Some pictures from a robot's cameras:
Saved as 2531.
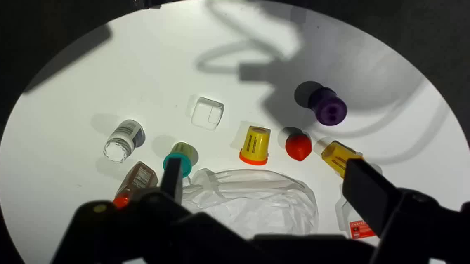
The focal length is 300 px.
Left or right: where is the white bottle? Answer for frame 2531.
left

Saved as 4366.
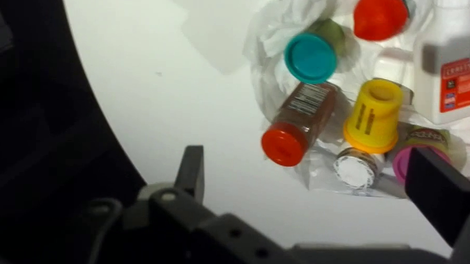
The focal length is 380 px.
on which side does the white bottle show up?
right

